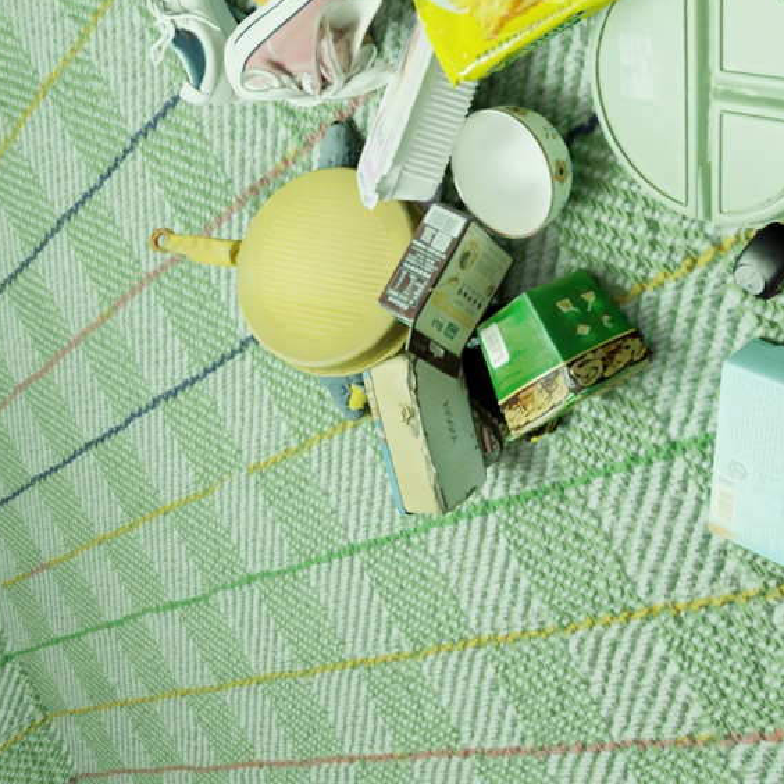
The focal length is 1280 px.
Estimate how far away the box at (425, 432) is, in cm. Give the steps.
Endpoints: (406, 350), (452, 510)
True size ≈ 15.9 cm
Size in pixels = sqrt((452 - 406)^2 + (510 - 350)^2) = 166 px
Distance from the camera = focal length * true size / size in pixels = 1280 * 15.9 / 166 = 122.6 cm
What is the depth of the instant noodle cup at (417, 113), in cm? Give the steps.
Endpoints: (426, 33), (362, 201)
True size ≈ 15.4 cm
Size in pixels = sqrt((426 - 362)^2 + (201 - 33)^2) = 180 px
Distance from the camera = focal length * true size / size in pixels = 1280 * 15.4 / 180 = 109.5 cm
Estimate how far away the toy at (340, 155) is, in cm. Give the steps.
Endpoints: (336, 121), (345, 417)
True size ≈ 30.5 cm
Size in pixels = sqrt((345 - 336)^2 + (417 - 121)^2) = 296 px
Distance from the camera = focal length * true size / size in pixels = 1280 * 30.5 / 296 = 131.9 cm
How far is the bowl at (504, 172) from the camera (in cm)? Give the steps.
Endpoints: (510, 106), (510, 240)
True size ≈ 11.4 cm
Size in pixels = 240 - 106 = 134 px
Distance from the camera = focal length * true size / size in pixels = 1280 * 11.4 / 134 = 108.9 cm
